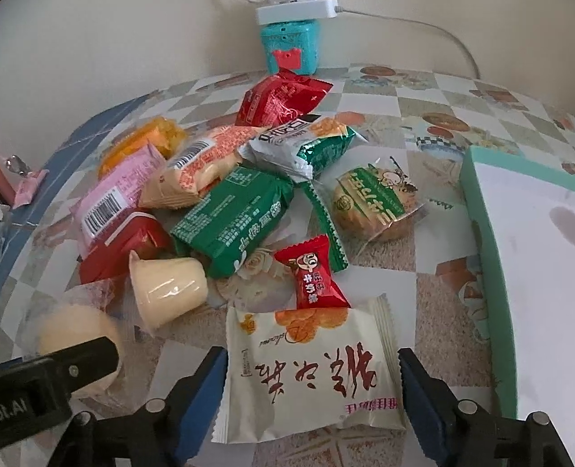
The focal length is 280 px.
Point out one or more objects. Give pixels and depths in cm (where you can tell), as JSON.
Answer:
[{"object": "green packet", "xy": [236, 216], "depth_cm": 15.1}, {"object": "teal tin", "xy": [290, 48], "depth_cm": 33.4}, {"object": "mint-rimmed white box", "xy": [573, 284]}, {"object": "white biscuit packet", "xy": [313, 364], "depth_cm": 10.0}]

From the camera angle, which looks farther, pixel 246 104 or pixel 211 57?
pixel 211 57

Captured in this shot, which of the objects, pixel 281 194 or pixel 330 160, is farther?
pixel 330 160

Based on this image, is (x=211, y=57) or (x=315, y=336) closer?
(x=315, y=336)

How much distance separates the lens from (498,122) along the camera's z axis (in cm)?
23.9

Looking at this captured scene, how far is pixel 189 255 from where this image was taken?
147 millimetres

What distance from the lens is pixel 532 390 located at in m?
0.079

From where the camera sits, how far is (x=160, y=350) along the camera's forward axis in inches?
5.22

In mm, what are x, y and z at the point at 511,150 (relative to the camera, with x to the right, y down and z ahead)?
(219, -95, 202)

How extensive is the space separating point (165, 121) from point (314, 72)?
9.54 inches

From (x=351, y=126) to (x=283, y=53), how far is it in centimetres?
20.3

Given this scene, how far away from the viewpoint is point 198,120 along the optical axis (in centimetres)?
31.5

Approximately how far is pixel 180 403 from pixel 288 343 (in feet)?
0.170

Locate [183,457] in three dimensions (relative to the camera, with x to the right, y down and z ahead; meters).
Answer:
(-0.031, 0.061, 0.054)

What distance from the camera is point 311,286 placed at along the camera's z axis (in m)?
0.126

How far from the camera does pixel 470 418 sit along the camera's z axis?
0.053 m

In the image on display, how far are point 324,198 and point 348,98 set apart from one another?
18.3 cm

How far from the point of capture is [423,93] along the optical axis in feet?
0.952
